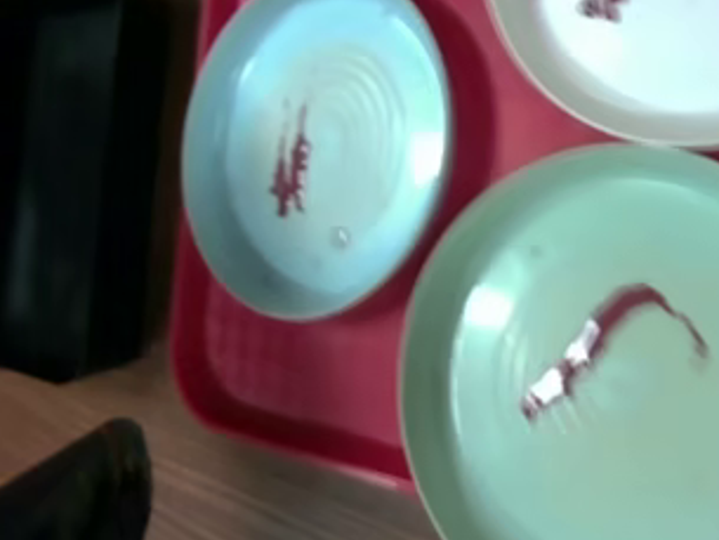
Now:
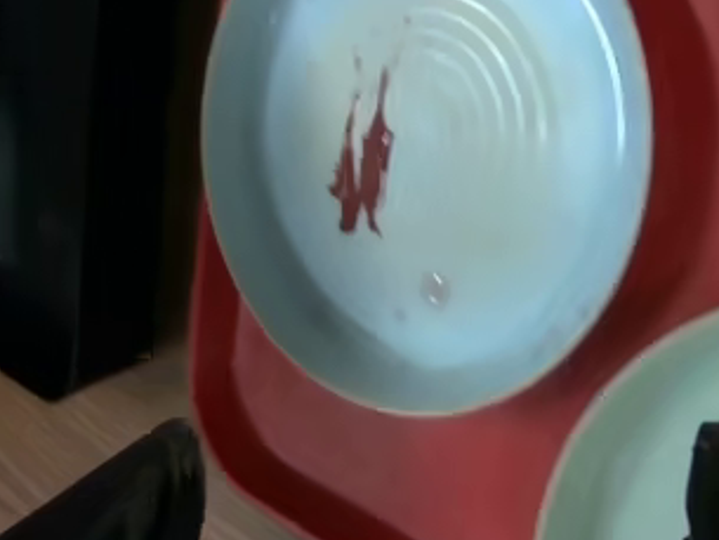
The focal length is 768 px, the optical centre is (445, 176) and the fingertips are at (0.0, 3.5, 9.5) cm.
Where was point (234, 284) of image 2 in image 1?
[207, 266]
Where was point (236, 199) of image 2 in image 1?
[208, 209]
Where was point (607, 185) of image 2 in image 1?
[431, 143]
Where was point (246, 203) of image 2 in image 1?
[215, 211]
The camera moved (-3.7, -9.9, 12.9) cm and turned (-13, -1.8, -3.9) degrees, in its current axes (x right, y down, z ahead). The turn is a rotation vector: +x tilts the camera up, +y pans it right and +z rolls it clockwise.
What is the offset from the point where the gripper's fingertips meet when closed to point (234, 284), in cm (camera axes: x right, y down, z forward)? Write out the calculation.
Match in image 1: (207, 266)
Lens distortion: small
With the camera's turn undone = (207, 266) rotated by (13, 1.8, 3.9) degrees = (233, 76)
Parallax in y = 76 - 284 = -208 px
Pixels from centre = 76 - 176 = -100 px
Depth = (focal length * move down - pixels from centre * move ahead) / parallax = (768 * (-9.9) - (-100) * 12.9) / (-208) = (-7603.2 - (-1290)) / (-208) = -6313.2 / (-208) = 30.4 cm
Right of the camera = (x - centre x) * depth / focal length = (234 - 445) * 30.4 / 768 = -8.4 cm
Down from the camera = (y - centre y) * depth / focal length = (284 - 176) * 30.4 / 768 = 4.3 cm
From the fingertips = (right, down, depth) - fingertips = (-8.4, 4.3, 30.4) - (0.0, 3.5, 9.5) = (-8.4, 0.8, 20.9) cm
Between the fingers? no
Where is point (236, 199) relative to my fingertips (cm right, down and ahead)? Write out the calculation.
Match in image 1: (208, 209)
Lens distortion: small
With the camera's turn undone = (208, 209) rotated by (13, 1.8, 3.9) degrees = (234, 18)
Parallax in y = 18 - 199 = -181 px
Pixels from centre = 18 - 176 = -158 px
Depth = (focal length * move down - pixels from centre * move ahead) / parallax = (768 * (-9.9) - (-158) * 12.9) / (-181) = (-7603.2 - (-2038.2)) / (-181) = -5565 / (-181) = 30.7 cm
Right of the camera = (x - centre x) * depth / focal length = (236 - 445) * 30.7 / 768 = -8.4 cm
Down from the camera = (y - centre y) * depth / focal length = (199 - 176) * 30.7 / 768 = 0.9 cm
From the fingertips = (right, down, depth) - fingertips = (-8.4, 0.9, 30.7) - (0.0, 3.5, 9.5) = (-8.4, -2.6, 21.2) cm
Between the fingers? no
